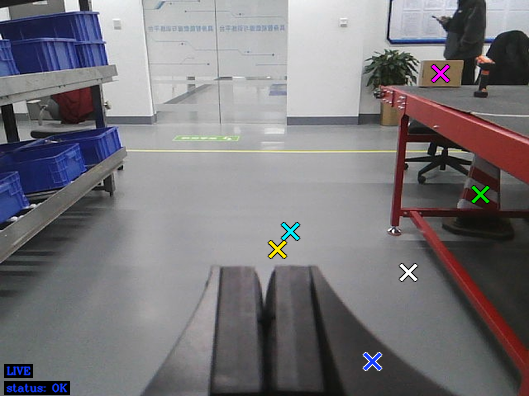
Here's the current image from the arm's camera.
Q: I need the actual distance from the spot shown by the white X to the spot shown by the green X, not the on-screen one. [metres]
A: about 0.69m
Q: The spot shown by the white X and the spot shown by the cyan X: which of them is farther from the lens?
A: the spot shown by the cyan X
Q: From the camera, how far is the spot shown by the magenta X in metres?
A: about 2.35m
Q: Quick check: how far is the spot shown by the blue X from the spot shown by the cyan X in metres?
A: about 2.23m
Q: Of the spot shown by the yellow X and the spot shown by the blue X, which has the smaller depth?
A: the spot shown by the blue X
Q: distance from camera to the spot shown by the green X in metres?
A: about 2.19m
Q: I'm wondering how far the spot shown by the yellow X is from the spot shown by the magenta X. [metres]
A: about 1.38m
